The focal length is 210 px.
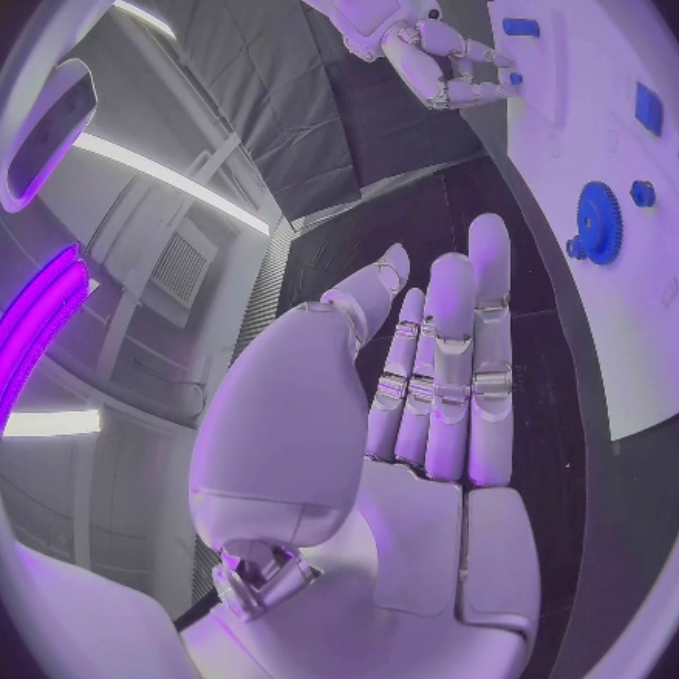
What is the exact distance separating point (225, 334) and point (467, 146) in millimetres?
2022

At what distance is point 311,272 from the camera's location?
1.206m

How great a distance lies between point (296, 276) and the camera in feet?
4.220

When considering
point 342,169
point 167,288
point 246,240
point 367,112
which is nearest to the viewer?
point 367,112

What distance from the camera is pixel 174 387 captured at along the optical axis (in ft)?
4.639

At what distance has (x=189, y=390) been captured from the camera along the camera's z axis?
146.8 cm

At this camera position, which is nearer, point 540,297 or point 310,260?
point 540,297

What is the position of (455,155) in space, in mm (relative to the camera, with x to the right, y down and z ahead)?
(634, -828, 898)

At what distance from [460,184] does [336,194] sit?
726 mm

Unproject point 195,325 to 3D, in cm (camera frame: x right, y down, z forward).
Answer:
(-130.7, -10.0, 167.6)

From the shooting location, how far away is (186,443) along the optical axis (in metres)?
1.259

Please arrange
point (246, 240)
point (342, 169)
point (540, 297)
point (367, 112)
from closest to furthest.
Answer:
point (540, 297) → point (367, 112) → point (342, 169) → point (246, 240)

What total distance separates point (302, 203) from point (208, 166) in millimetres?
1102

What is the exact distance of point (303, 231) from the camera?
1.433 m

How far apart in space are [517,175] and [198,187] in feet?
5.649

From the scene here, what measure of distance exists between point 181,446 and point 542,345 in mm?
2088

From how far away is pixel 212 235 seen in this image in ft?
6.091

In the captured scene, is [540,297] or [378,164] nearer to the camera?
[540,297]

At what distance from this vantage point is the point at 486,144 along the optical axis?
1.118 ft

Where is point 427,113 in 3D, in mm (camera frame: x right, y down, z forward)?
(420, -899, 760)

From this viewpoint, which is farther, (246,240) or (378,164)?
(246,240)

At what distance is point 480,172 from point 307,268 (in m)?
1.084

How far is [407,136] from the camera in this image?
2.881 feet
